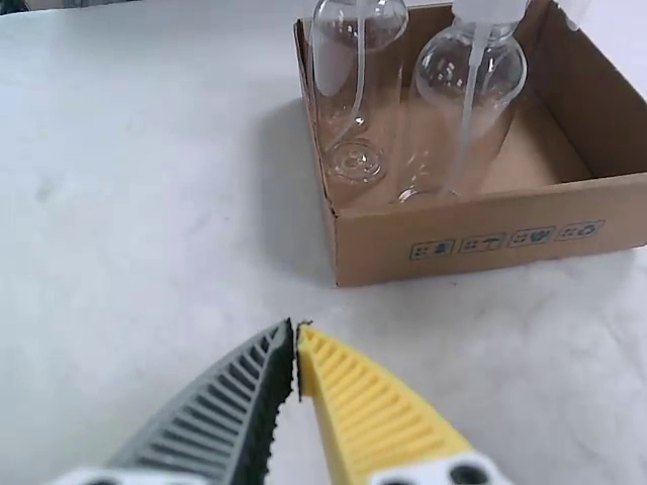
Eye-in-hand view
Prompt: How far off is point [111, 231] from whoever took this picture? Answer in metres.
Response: Close to 0.248 m.

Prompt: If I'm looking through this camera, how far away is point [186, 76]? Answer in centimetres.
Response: 33.5 cm.

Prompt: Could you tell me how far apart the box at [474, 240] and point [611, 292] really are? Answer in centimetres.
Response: It comes to 7.6 cm.

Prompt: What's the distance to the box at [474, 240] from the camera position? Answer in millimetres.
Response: 200 mm, roughly.

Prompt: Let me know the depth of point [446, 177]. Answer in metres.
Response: Approximately 0.206 m.

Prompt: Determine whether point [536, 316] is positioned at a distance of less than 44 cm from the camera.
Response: Yep

